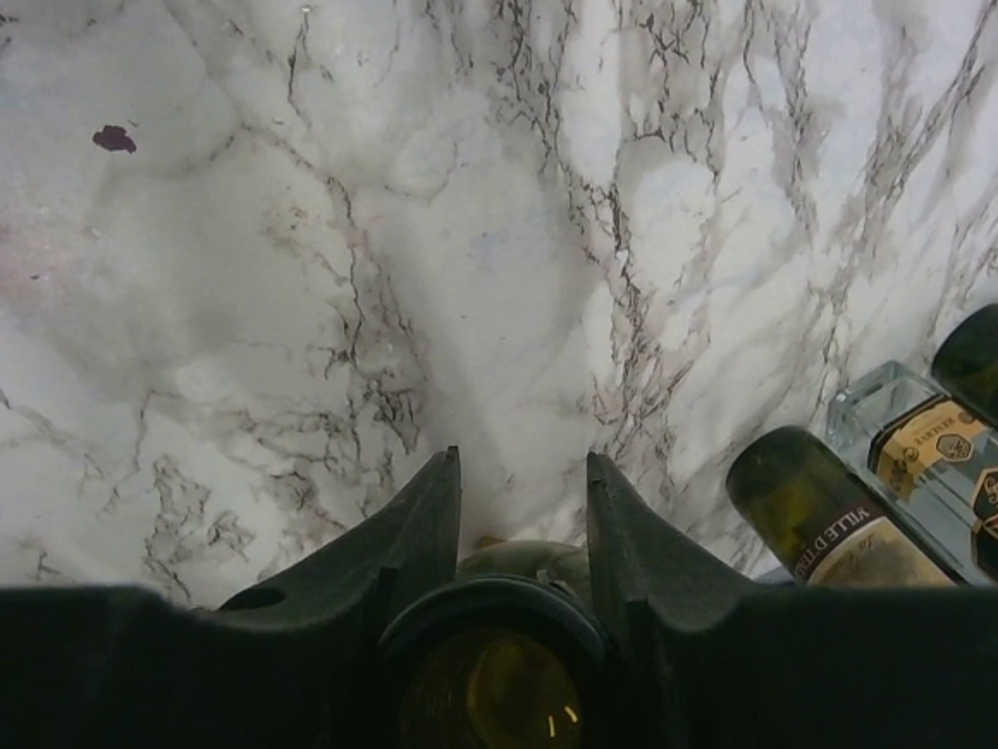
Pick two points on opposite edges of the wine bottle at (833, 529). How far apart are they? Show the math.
Real size ≈ 6.9 cm
Endpoints: (790, 569), (874, 493)
Apparent size = √((874 - 790)² + (569 - 493)²) = 113 px
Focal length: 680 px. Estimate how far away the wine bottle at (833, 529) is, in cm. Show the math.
Depth = focal length × real size / apparent size = 680 × 6.9 / 113 = 41.5 cm
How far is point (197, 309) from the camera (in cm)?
22.3
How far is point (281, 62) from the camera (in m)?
0.19
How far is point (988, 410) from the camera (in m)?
0.46
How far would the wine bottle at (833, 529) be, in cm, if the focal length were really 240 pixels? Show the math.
Depth = focal length × real size / apparent size = 240 × 6.9 / 113 = 14.7 cm
